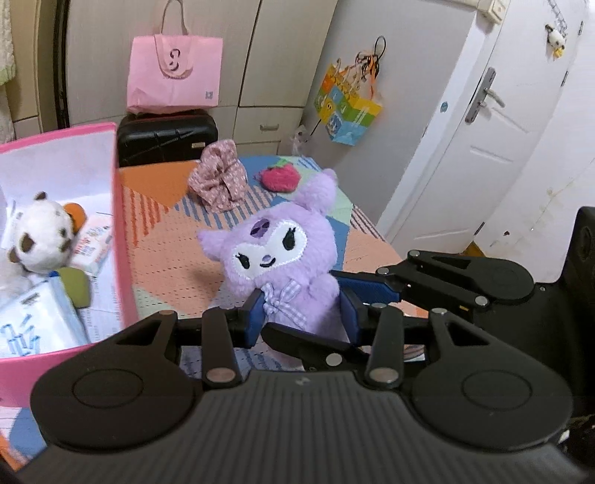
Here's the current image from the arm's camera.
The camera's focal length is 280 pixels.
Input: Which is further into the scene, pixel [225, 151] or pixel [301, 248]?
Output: pixel [225, 151]
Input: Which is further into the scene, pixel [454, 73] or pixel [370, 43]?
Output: pixel [370, 43]
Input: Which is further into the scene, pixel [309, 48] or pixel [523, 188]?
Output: pixel [523, 188]
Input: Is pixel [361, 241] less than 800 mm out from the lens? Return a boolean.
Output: true
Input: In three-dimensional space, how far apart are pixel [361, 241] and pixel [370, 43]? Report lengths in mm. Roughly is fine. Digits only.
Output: 856
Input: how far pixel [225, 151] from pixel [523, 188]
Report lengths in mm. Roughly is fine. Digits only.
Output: 1601
